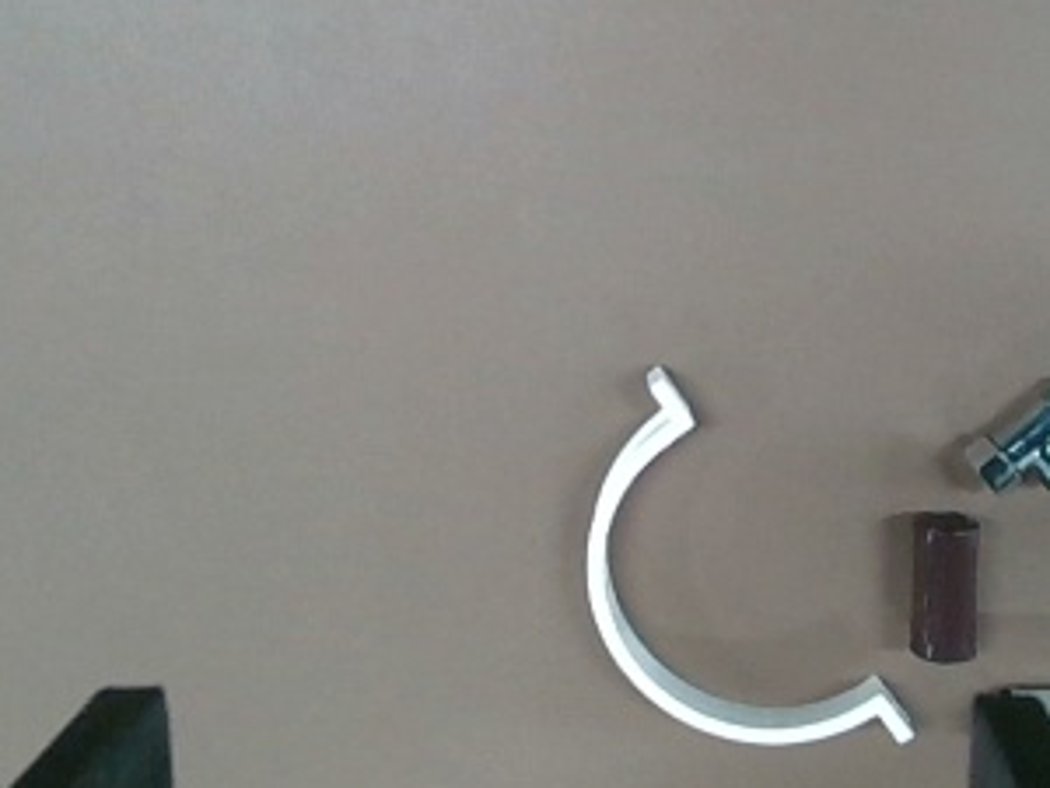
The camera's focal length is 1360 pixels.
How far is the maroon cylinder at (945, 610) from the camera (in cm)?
59.8
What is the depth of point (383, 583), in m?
0.63
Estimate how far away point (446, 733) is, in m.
0.64
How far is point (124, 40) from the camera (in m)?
0.61
